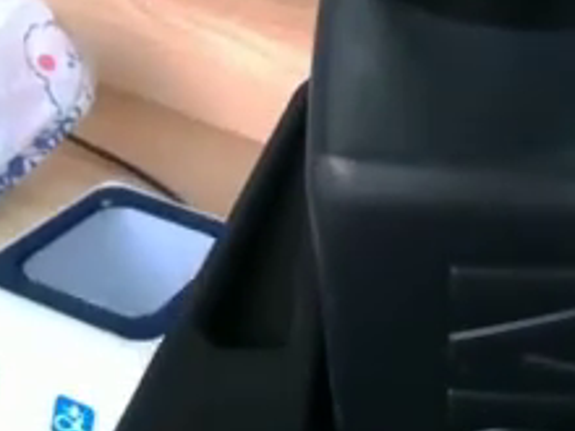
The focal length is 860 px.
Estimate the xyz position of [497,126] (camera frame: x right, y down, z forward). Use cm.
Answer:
(1.5, -0.6, 6.1)

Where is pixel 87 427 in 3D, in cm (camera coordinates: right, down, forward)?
(-7.3, 7.9, 35.0)

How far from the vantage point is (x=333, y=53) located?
0.229 feet

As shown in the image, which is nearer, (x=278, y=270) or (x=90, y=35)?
(x=278, y=270)

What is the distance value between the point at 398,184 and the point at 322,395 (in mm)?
30

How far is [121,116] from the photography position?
710 mm

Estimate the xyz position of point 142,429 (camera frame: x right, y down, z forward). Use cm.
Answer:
(-1.2, 1.8, 7.8)

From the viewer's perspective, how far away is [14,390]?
0.36m

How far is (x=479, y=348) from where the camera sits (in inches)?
2.72

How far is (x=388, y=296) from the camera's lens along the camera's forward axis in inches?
2.61

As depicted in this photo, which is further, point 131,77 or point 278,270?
point 131,77

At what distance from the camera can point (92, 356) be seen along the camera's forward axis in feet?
1.13

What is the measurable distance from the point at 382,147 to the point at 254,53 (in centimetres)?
60.8

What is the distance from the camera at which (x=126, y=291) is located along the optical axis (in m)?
0.40

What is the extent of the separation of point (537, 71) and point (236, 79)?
0.62 metres

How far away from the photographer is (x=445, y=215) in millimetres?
60

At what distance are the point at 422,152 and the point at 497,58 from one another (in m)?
0.01

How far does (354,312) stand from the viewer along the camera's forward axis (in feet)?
0.22

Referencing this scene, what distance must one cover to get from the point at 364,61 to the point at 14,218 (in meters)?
0.52

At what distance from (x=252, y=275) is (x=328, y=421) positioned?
0.060ft

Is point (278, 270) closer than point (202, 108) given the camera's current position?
Yes
